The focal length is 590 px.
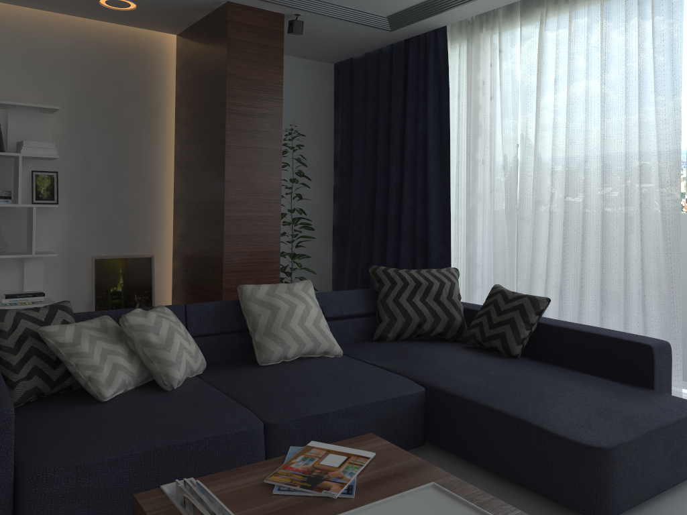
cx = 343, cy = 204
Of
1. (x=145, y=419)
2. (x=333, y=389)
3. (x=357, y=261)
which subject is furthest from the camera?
(x=357, y=261)

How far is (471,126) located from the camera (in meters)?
4.51

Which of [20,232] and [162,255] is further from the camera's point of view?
[162,255]

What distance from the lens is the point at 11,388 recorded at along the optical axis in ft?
7.50

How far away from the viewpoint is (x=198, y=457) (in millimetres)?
2071

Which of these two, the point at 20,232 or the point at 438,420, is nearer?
the point at 438,420

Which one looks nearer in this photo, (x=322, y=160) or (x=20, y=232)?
(x=20, y=232)

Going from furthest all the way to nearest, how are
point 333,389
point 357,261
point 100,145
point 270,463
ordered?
point 357,261 > point 100,145 > point 333,389 > point 270,463

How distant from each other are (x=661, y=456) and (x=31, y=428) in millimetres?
2343

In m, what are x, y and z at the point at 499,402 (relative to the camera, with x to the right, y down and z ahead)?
(0.65, 0.83, 2.48)

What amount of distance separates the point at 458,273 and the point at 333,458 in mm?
2201

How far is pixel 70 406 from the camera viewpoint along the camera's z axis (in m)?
2.30

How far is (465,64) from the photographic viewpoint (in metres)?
4.64

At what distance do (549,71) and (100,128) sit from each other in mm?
3451

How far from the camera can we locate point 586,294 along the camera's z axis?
3726 mm

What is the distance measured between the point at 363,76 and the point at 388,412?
366 cm

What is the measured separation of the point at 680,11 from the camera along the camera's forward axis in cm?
330

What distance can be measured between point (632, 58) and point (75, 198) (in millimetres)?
4083

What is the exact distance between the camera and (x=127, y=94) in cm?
490

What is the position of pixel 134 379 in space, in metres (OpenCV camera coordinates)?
(-0.88, 0.74, 2.50)

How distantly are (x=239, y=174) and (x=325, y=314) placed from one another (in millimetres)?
1299

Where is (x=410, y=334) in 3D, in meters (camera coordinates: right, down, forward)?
(0.40, 0.78, 3.54)

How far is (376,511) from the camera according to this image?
149 cm
